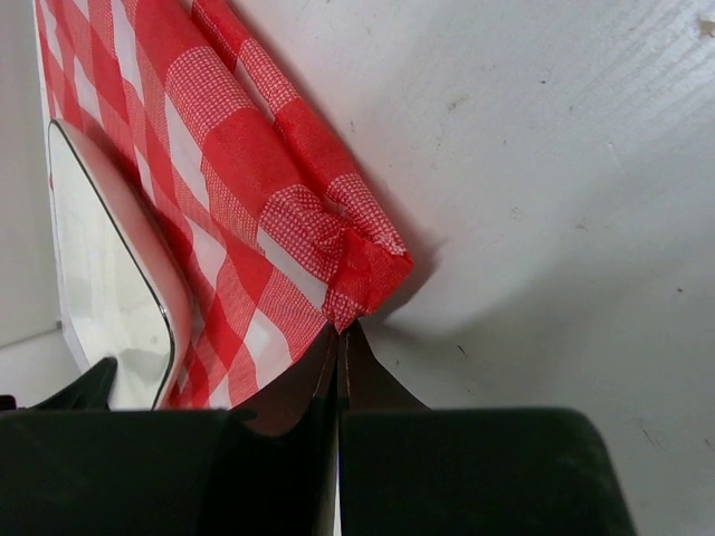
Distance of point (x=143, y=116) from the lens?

roughly 17.1 centimetres

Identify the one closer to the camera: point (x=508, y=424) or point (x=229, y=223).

point (x=508, y=424)

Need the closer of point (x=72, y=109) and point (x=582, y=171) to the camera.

point (x=582, y=171)

